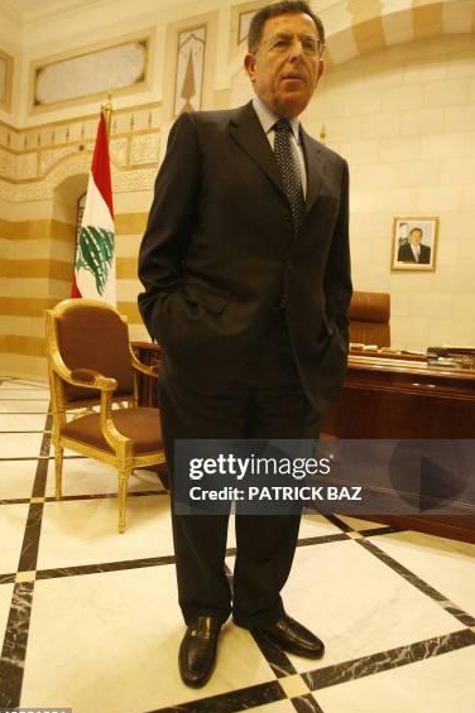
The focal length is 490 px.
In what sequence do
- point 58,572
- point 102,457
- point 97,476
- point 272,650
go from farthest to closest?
point 97,476 → point 102,457 → point 58,572 → point 272,650

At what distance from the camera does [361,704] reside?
1301 mm

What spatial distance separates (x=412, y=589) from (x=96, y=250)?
4.31 m

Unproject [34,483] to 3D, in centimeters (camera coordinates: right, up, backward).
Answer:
(-118, -74, -283)

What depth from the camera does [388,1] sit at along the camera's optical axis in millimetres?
5209

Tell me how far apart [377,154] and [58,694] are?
19.7 ft

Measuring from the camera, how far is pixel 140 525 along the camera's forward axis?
2353 mm

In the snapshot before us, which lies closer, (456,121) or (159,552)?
(159,552)

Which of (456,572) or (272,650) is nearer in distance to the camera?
(272,650)

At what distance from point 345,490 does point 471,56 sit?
17.2 ft

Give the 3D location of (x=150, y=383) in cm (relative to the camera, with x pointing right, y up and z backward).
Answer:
(-55, -17, -310)

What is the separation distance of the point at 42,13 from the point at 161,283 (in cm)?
833

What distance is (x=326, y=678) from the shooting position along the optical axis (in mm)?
1385

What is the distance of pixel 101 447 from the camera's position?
2.39 meters

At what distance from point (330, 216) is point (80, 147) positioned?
6929 mm

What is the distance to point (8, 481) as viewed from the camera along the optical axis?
111 inches

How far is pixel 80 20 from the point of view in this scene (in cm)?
710

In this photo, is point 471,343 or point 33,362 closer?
point 471,343

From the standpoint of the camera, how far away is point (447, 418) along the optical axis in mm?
2397

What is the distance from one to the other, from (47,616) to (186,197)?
138 cm

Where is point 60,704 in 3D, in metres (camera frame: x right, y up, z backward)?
(-0.45, -0.87, -1.23)

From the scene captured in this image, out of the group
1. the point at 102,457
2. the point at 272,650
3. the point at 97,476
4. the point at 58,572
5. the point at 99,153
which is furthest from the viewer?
the point at 99,153

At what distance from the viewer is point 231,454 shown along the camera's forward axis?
1338 mm
